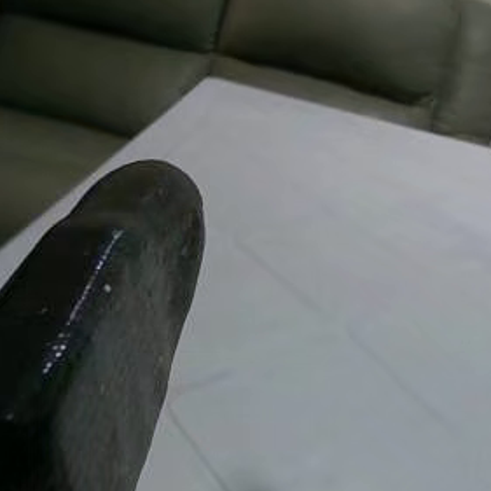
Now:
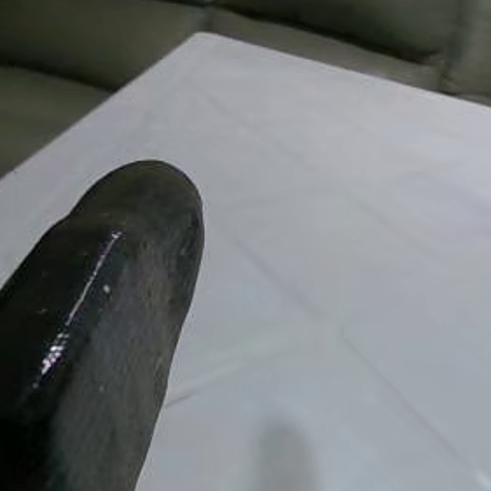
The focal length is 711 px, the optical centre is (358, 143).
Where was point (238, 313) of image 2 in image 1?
[262, 314]
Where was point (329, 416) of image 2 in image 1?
[342, 393]
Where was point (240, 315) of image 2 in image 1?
[263, 315]
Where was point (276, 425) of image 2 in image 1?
[299, 397]
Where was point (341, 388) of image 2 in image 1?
[351, 372]
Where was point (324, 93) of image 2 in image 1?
[324, 133]
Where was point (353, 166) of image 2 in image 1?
[354, 197]
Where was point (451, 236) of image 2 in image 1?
[442, 256]
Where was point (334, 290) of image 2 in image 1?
[341, 298]
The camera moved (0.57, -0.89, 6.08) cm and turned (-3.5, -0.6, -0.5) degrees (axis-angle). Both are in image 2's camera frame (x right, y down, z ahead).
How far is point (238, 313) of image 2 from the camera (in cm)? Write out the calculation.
Same point in image 1: (262, 314)
Lens distortion: small
With the camera's turn undone = (262, 314) rotated by (3.5, 0.6, 0.5) degrees = (269, 268)
Shift in y = 268 - 313 = -45 px
Pixels from centre = 268 - 143 = 125 px
Depth = (focal length × move down - pixels from centre × move ahead) / shift = (711 × (-0.89) - 125 × 6.08) / (-45) = (-632.79 - 760) / (-45) = -1392.79 / (-45) = 31.0 cm
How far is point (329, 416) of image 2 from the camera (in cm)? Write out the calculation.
Same point in image 1: (342, 393)
Lens distortion: small
With the camera's turn undone = (342, 393) rotated by (3.5, 0.6, 0.5) degrees = (348, 345)
Shift in y = 345 - 416 = -71 px
Pixels from centre = 345 - 143 = 202 px
Depth = (focal length × move down - pixels from centre × move ahead) / shift = (711 × (-0.89) - 202 × 6.08) / (-71) = (-632.79 - 1228.16) / (-71) = -1860.95 / (-71) = 26.2 cm
